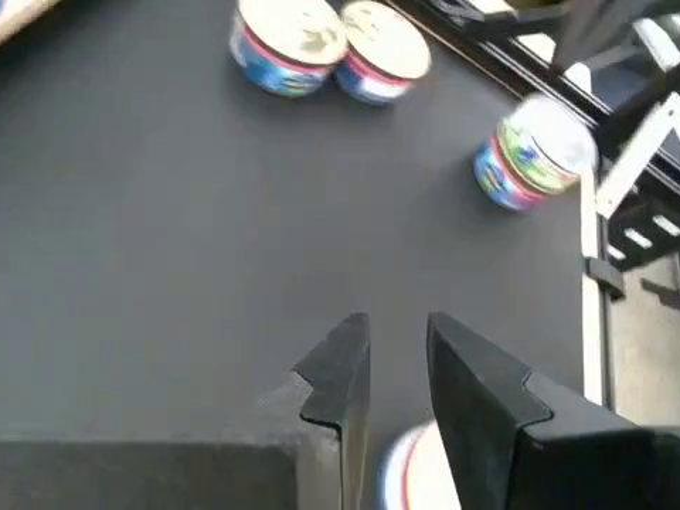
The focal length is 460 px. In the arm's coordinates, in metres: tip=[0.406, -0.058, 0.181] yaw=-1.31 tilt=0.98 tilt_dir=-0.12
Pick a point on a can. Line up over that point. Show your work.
Can: at (394, 468)
Where the gripper would land: (210, 443)
Error right in the picture ≈ 0.101 m
Error up in the picture ≈ -0.009 m
Picture right, in the arm's axes = (cos(yaw), sin(yaw)) = (cos(-1.31), sin(-1.31)) = (0.258, -0.966)
Picture up, in the arm's axes = (-sin(yaw), cos(yaw)) = (0.966, 0.258)
Move = error right × picture right + error up × picture up = 0.101 × (0.258, -0.966) + (-0.009) × (0.966, 0.258) = (0.017, -0.100) m
Goal = tip + move = (0.406, -0.058) + (0.017, -0.100) = (0.423, -0.158) m
Length of the move = √(0.017² + (-0.100)²) = 0.101 m
Lined up already (within 0.02 m)? 0.101 ≥ 0.02, so no
